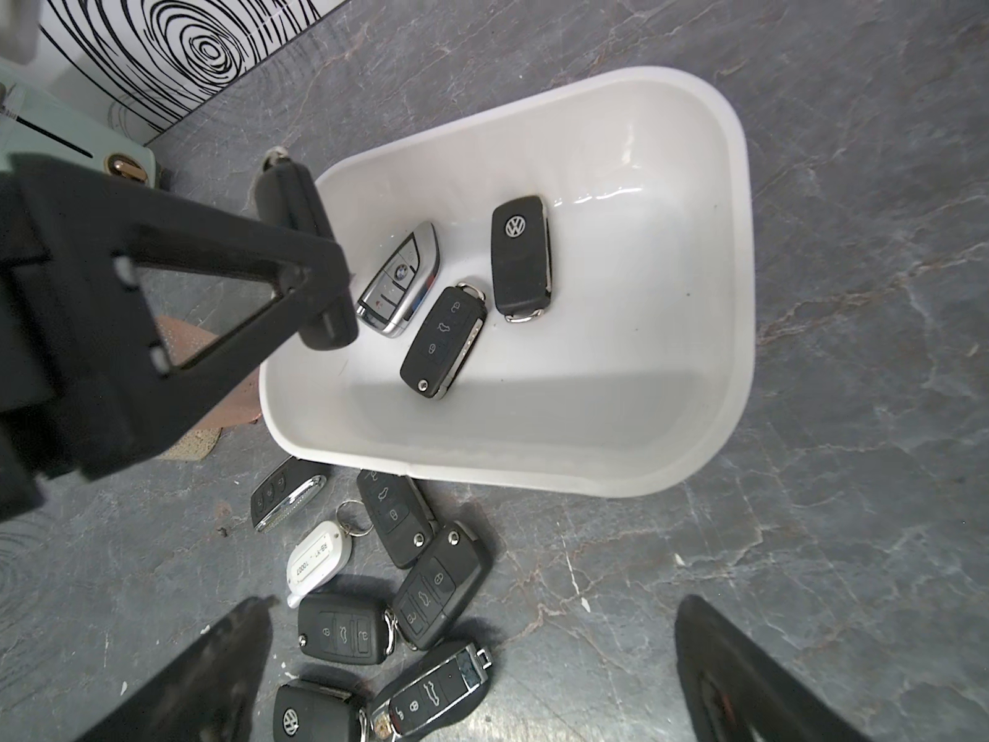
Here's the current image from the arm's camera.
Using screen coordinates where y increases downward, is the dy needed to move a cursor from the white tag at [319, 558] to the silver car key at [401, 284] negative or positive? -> negative
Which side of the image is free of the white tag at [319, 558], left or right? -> right
